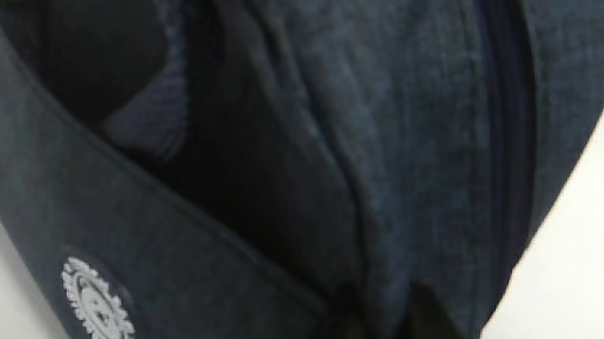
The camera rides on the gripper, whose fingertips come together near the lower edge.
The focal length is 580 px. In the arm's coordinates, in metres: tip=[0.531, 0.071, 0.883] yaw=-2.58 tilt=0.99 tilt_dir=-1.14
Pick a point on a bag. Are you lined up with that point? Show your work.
Bag: pixel (290, 281)
Spot straight below the gripper: (383, 329)
Gap right in the image ≈ -0.020 m
Gap up in the image ≈ 0.003 m
Image right, in the arm's axes = (cos(yaw), sin(yaw)) = (cos(-2.58), sin(-2.58)) = (-0.846, -0.533)
Image up, in the arm's axes = (-sin(yaw), cos(yaw)) = (0.533, -0.846)
Move = gap right × image right + gap up × image up = -0.020 × (-0.846, -0.533) + 0.003 × (0.533, -0.846) = (0.019, 0.008) m
New position = tip + move = (0.531, 0.071) + (0.019, 0.008) = (0.550, 0.079) m
Length of the move = √(0.019² + 0.008²) = 0.021 m
Lined up (within 0.02 m)? 0.021 ≥ 0.02, so no
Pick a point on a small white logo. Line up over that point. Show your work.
Small white logo: pixel (104, 319)
Spot straight below the gripper: (383, 329)
Gap right in the image ≈ -0.067 m
Gap up in the image ≈ 0.016 m
Image right, in the arm's axes = (cos(yaw), sin(yaw)) = (cos(-2.58), sin(-2.58)) = (-0.846, -0.533)
Image up, in the arm's axes = (-sin(yaw), cos(yaw)) = (0.533, -0.846)
Move = gap right × image right + gap up × image up = -0.067 × (-0.846, -0.533) + 0.016 × (0.533, -0.846) = (0.065, 0.022) m
New position = tip + move = (0.531, 0.071) + (0.065, 0.022) = (0.596, 0.093) m
Length of the move = √(0.065² + 0.022²) = 0.069 m
Lined up before the move (within 0.02 m)? 0.069 ≥ 0.02, so no
